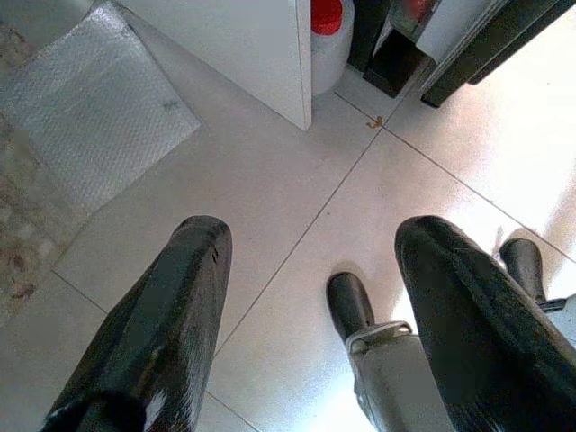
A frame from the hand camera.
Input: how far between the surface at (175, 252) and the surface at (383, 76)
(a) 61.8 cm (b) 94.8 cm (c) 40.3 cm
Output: (a)
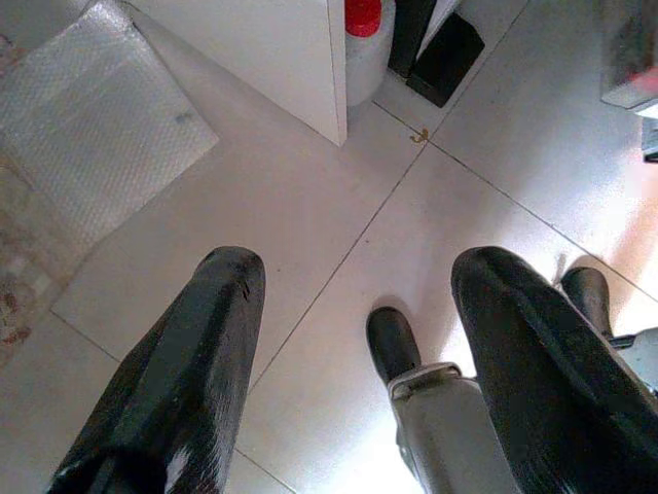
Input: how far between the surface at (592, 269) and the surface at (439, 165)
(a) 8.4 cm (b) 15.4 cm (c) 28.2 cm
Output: (c)
